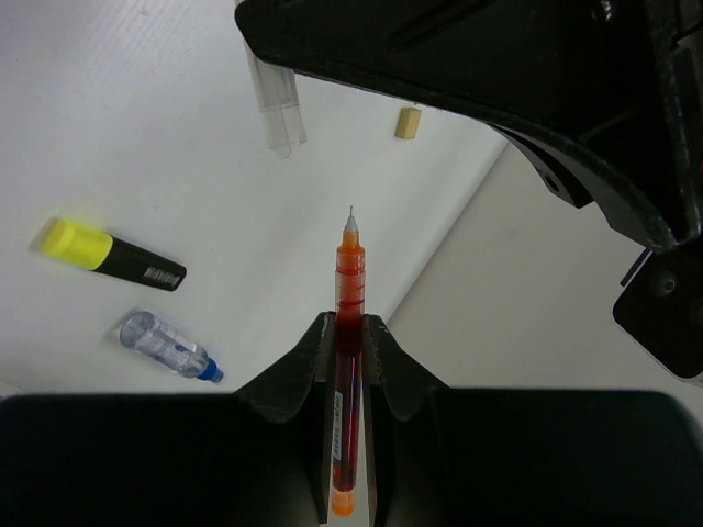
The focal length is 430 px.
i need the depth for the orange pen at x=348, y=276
13.8 centimetres.
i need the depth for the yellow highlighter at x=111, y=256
29.0 centimetres.
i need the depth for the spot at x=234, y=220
37.3 centimetres.
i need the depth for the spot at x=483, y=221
69.6 centimetres.
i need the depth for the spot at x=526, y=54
9.7 centimetres.
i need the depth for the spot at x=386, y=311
69.4 centimetres.
